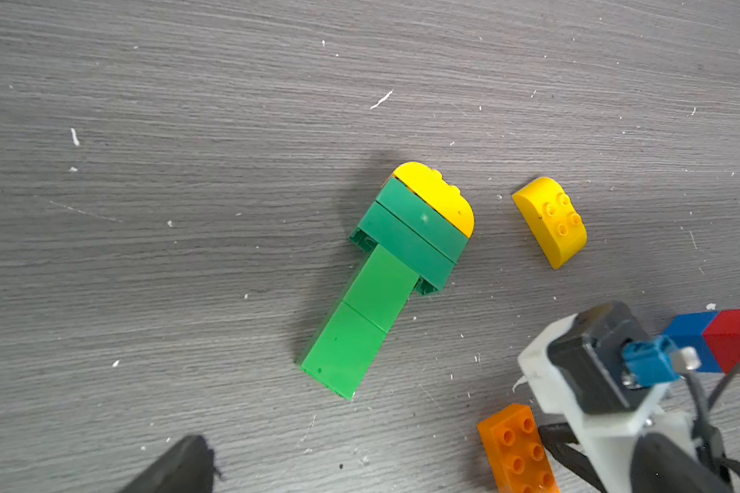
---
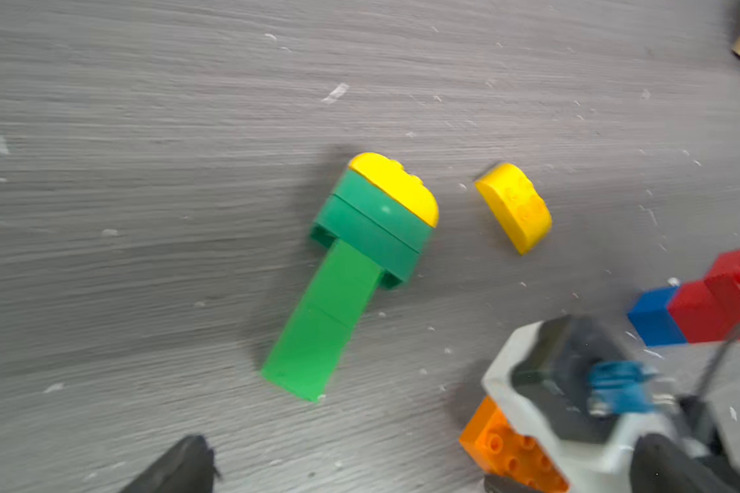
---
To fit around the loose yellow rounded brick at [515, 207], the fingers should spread 4 centimetres.
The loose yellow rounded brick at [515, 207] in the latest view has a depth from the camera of 32 centimetres.
